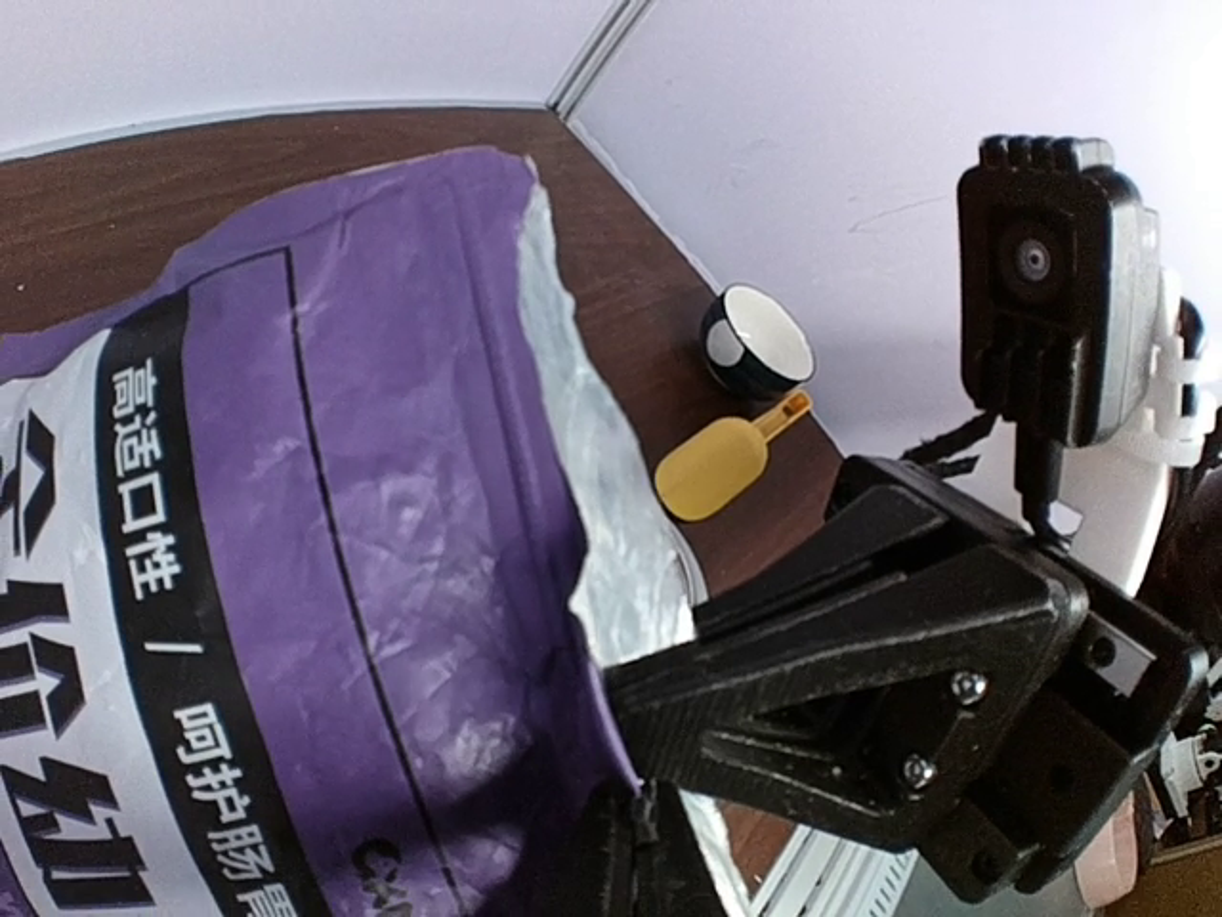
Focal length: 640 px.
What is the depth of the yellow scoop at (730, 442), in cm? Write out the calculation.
Physical size ≈ 5.6 cm
Opposite edges: (714, 421), (757, 478)
Apparent size = √((757 − 714)² + (478 − 421)²) = 71 px
Distance = focal length × physical size ÷ apparent size = 640 × 5.6 ÷ 71 = 50.5 cm
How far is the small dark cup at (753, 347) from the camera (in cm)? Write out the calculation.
Physical size ≈ 10.1 cm
Opposite edges: (712, 306), (793, 387)
Apparent size = √((793 − 712)² + (387 − 306)²) = 115 px
Distance = focal length × physical size ÷ apparent size = 640 × 10.1 ÷ 115 = 56.2 cm
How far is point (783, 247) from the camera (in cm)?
67.4
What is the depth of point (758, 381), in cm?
54.9
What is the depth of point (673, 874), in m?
0.067
